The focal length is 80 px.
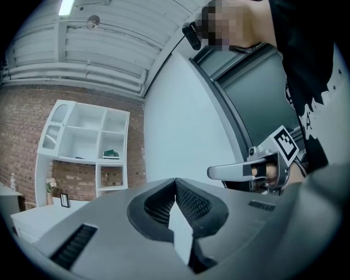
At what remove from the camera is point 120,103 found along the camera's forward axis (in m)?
1.262

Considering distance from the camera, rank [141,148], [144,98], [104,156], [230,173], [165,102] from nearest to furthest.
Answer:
[230,173] < [104,156] < [165,102] < [141,148] < [144,98]

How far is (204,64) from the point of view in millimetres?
943

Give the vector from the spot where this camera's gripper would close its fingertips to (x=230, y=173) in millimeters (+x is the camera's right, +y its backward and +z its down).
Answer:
(81, -2, 2)

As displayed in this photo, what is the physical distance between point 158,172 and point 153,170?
4.55 inches

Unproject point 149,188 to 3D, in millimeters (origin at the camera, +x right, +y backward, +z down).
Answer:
(-26, -76, 52)

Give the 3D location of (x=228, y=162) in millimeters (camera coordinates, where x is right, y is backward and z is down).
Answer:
(236, -326, 103)

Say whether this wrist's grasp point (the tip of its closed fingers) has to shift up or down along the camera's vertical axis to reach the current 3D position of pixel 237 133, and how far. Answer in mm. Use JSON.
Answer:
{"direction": "up", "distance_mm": 94}

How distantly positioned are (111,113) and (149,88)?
100.5cm

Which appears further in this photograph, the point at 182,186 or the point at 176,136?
the point at 176,136

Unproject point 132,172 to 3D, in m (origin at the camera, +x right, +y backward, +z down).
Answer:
(-0.575, -1.009, 0.448)

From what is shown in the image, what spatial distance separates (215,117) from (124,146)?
874 mm

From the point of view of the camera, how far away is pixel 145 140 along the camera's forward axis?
1226 millimetres

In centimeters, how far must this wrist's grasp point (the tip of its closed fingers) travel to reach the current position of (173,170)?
55.3

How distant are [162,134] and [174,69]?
0.784 m

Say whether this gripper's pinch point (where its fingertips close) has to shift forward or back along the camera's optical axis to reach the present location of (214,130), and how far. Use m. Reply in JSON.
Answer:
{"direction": "forward", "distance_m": 0.288}

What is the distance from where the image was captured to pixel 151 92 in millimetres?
1335

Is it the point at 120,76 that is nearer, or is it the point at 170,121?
the point at 170,121

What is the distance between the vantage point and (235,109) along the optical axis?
534mm

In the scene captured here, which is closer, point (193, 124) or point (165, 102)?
point (193, 124)

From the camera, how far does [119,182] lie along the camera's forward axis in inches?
33.55

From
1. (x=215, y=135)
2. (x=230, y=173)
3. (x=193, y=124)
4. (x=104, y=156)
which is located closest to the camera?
(x=230, y=173)

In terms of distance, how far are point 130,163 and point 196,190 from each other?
1185 mm

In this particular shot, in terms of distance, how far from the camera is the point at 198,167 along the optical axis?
45.3cm

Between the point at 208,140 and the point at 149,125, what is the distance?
0.922 metres

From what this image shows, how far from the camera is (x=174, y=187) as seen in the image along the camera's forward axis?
99 millimetres

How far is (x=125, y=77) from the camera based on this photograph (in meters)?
0.989
